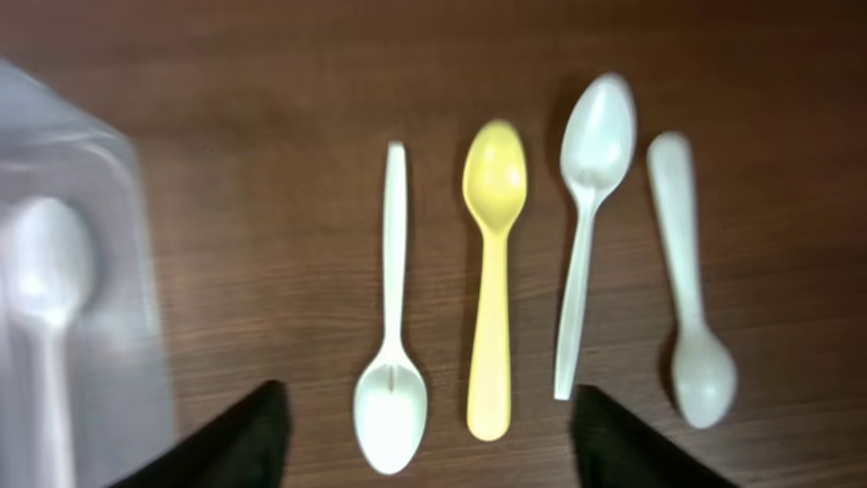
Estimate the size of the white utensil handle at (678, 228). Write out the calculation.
Physical span ≈ 10.4 cm
Edge pixels: (666, 133), (691, 322)
Span in the image = sqrt((691 - 666)^2 + (322 - 133)^2) = 191 px
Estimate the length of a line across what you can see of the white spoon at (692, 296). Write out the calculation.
Physical span ≈ 15.8 cm
Edge pixels: (667, 133), (712, 423)
Span in the image = sqrt((712 - 667)^2 + (423 - 133)^2) = 293 px
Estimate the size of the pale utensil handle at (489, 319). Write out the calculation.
Physical span ≈ 10.3 cm
Edge pixels: (489, 236), (489, 439)
Span in the image = 439 - 236 = 203 px
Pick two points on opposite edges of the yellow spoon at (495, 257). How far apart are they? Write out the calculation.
Physical span ≈ 16.1 cm
Edge pixels: (495, 121), (495, 438)
Span in the image = 438 - 121 = 317 px
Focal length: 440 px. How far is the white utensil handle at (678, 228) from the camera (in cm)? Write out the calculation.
Depth = focal length * physical span / span in the image = 440 * 10.4 / 191 = 24.0 cm
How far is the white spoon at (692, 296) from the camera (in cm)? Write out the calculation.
Depth = focal length * physical span / span in the image = 440 * 15.8 / 293 = 23.7 cm
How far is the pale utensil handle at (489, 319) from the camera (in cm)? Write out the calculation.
Depth = focal length * physical span / span in the image = 440 * 10.3 / 203 = 22.3 cm
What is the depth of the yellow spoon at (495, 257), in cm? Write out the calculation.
Depth = focal length * physical span / span in the image = 440 * 16.1 / 317 = 22.3 cm
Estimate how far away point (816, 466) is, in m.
0.24
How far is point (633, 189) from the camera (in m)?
0.24
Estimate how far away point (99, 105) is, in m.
0.22
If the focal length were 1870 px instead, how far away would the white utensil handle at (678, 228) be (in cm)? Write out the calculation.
Depth = focal length * physical span / span in the image = 1870 * 10.4 / 191 = 101.8 cm
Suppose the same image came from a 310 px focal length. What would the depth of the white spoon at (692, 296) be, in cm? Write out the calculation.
Depth = focal length * physical span / span in the image = 310 * 15.8 / 293 = 16.7 cm
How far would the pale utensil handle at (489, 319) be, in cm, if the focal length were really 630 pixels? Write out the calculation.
Depth = focal length * physical span / span in the image = 630 * 10.3 / 203 = 32.0 cm
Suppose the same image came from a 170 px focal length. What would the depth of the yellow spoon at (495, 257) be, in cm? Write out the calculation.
Depth = focal length * physical span / span in the image = 170 * 16.1 / 317 = 8.6 cm
